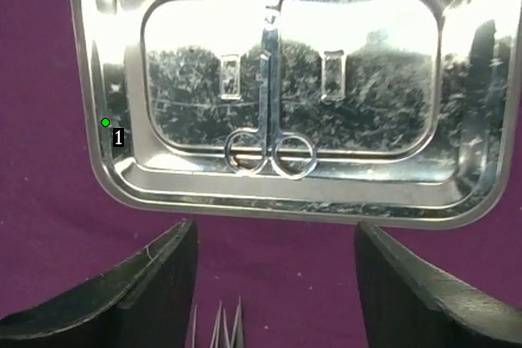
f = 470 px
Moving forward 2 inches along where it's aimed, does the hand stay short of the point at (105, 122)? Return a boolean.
true
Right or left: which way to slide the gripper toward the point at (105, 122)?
Easy: left.
